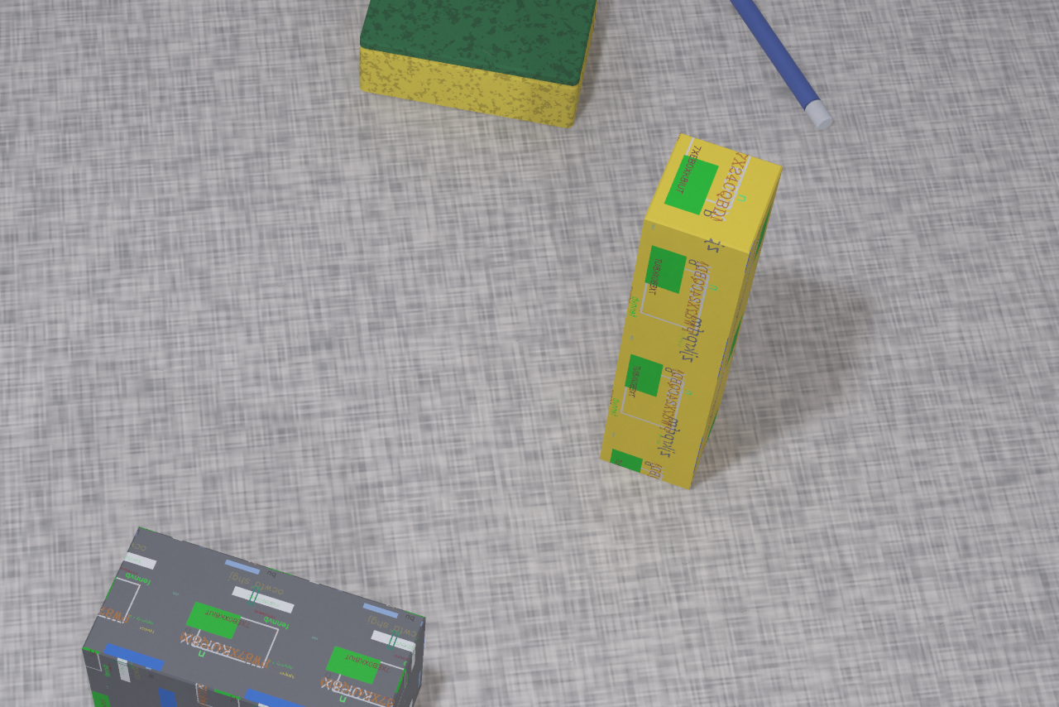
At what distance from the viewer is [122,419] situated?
1063 millimetres

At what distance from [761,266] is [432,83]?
0.625ft

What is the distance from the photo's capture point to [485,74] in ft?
3.761

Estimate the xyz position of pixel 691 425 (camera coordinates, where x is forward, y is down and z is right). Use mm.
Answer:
(1018, 32, 72)

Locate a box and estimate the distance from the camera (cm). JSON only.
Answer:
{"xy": [687, 307], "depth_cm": 94.6}

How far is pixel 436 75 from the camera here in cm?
115.4

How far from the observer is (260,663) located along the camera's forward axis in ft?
3.040

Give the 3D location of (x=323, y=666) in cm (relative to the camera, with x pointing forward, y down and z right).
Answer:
(92.8, 12.6, -8.4)

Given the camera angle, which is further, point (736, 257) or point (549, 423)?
point (549, 423)

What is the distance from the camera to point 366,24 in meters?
1.148

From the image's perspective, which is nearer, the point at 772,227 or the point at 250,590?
the point at 250,590

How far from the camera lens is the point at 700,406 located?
100.2 centimetres

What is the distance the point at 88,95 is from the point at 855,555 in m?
0.449

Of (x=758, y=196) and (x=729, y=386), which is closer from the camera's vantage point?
(x=758, y=196)

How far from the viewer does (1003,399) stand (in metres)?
1.102

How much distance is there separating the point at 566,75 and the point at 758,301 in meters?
0.147

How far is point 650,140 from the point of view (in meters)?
1.173

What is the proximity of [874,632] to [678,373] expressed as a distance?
15.4 cm
